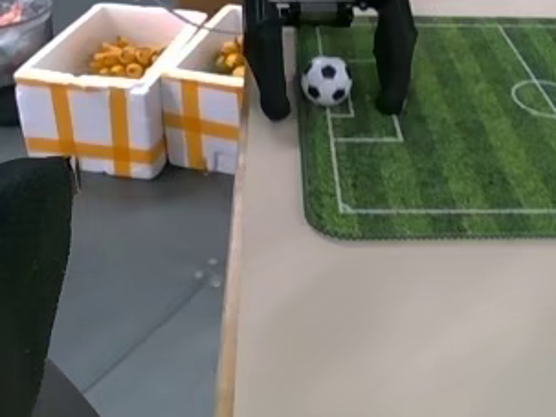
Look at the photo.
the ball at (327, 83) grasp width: 2.3 centimetres
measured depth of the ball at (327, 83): 32.7 centimetres
